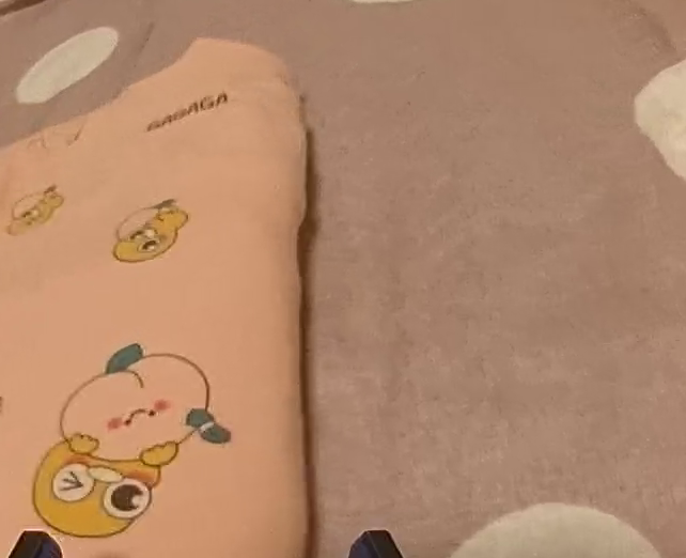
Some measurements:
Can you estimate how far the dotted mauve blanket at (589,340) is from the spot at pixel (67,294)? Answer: 14.6 centimetres
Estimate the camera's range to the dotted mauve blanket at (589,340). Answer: 17.4 centimetres
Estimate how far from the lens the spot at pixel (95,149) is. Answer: 22.9 centimetres
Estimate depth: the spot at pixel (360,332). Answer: 18.9 centimetres
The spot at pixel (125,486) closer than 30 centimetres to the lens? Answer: yes
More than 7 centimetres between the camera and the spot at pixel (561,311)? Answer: yes
